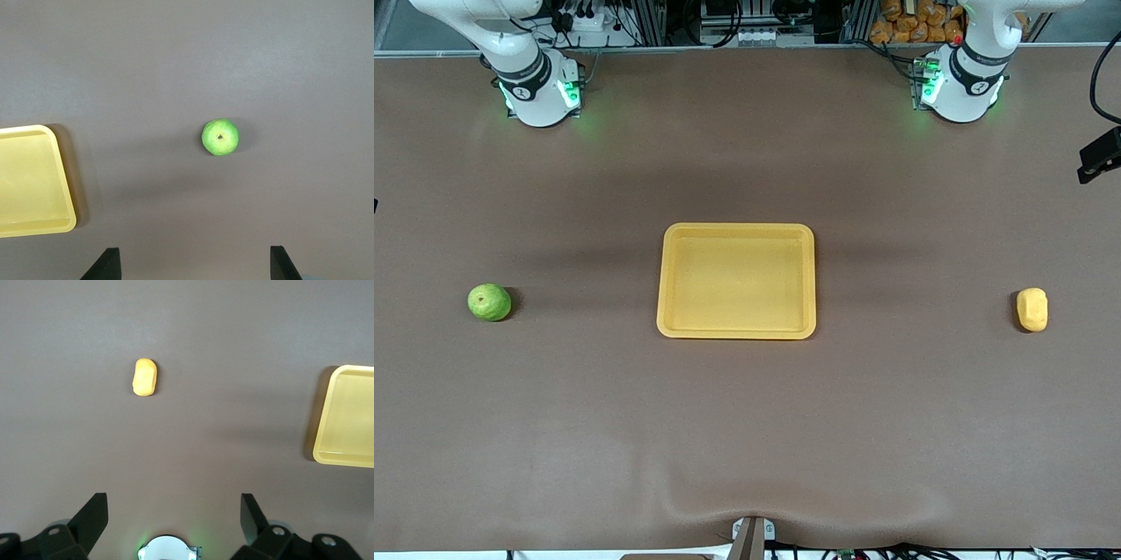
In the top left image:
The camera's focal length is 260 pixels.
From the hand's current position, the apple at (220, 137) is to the right.
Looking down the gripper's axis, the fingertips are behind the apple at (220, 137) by 35.1 cm.
